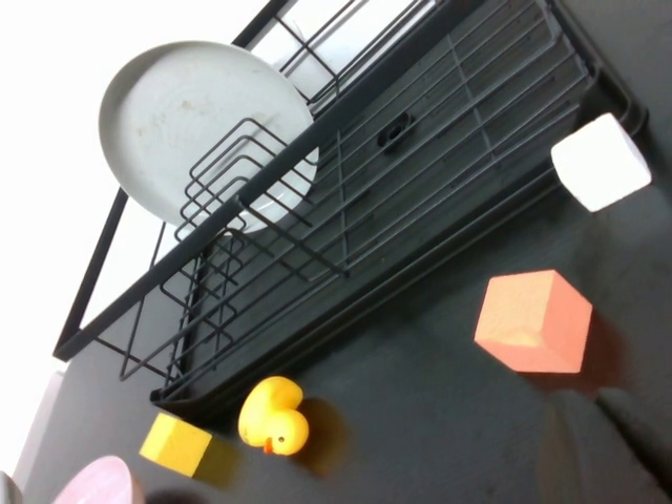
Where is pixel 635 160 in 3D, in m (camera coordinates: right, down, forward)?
(0.162, -0.058, 0.346)

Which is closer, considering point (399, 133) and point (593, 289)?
point (593, 289)

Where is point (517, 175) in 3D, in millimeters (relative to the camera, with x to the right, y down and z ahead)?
(120, -60, 421)

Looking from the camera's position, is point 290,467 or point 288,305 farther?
point 288,305

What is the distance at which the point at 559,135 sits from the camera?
0.414m

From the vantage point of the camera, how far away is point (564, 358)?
313 mm

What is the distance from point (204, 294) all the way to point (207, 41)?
0.248 metres

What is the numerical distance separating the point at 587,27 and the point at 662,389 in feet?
0.960

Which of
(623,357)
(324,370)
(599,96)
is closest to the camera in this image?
(623,357)

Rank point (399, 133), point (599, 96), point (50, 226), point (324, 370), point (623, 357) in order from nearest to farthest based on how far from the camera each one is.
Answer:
1. point (623, 357)
2. point (599, 96)
3. point (324, 370)
4. point (399, 133)
5. point (50, 226)

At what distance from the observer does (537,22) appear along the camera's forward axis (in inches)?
20.07

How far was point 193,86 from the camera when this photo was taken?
54.1 cm

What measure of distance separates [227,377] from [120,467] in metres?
0.121

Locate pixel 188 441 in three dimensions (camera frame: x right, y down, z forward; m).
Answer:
(-0.117, 0.140, 0.513)

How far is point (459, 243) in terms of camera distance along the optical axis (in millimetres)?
428

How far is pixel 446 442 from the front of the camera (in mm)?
350

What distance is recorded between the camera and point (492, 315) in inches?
12.93

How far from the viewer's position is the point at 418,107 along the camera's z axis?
0.570 meters

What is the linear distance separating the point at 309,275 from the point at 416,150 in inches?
5.24

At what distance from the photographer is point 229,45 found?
0.524 metres

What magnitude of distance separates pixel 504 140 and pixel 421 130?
4.54 inches

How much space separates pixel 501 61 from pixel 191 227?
30.9 centimetres

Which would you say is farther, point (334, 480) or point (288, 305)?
point (288, 305)
